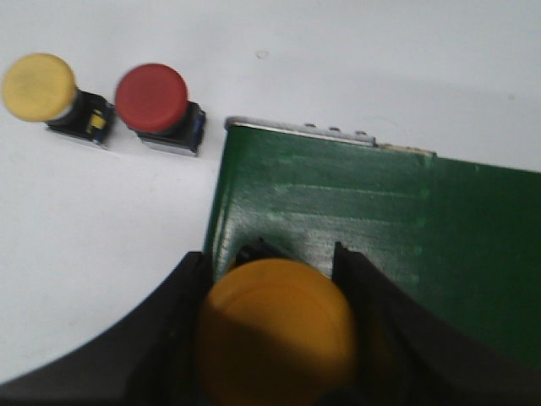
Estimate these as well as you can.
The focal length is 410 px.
is the red button at 150,99 thinner than 2.6cm across
Reply YES or NO.
Answer: NO.
At what distance from the camera does the red button at 150,99 appear? Tell me briefly.
Answer: Estimated at 21.5cm.
Give me the depth of the yellow button at 38,86. Tell me briefly.
Answer: Estimated at 21.5cm.
